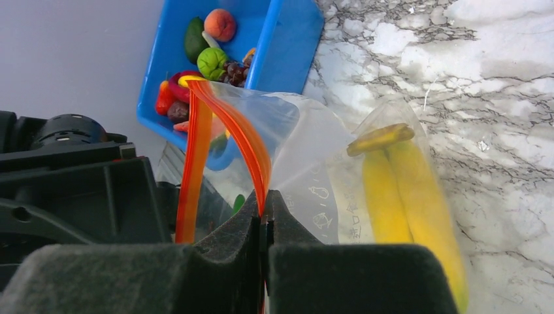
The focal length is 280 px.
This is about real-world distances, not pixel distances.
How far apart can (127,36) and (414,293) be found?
0.729 meters

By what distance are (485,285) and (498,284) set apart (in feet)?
0.034

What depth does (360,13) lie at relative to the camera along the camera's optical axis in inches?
15.98

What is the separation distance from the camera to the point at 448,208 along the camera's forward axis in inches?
11.37

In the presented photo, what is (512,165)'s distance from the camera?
26.4 centimetres

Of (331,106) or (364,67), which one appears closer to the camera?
(364,67)

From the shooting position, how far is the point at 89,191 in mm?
164

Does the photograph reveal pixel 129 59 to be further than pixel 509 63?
Yes

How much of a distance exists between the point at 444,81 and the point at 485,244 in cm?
17.6

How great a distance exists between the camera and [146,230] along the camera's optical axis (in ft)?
0.477

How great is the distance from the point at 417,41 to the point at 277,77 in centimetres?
17.9

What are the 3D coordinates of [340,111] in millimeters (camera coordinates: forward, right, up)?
(406, 87, 68)

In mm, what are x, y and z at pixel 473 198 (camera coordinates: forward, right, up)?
(281, 195, -40)

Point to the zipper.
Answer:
(245, 141)

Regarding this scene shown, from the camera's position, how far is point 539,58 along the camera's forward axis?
0.262 meters

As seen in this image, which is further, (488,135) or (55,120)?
(488,135)

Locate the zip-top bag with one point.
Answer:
(314, 134)

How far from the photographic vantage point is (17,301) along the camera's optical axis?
30mm

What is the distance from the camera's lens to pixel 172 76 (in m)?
0.613
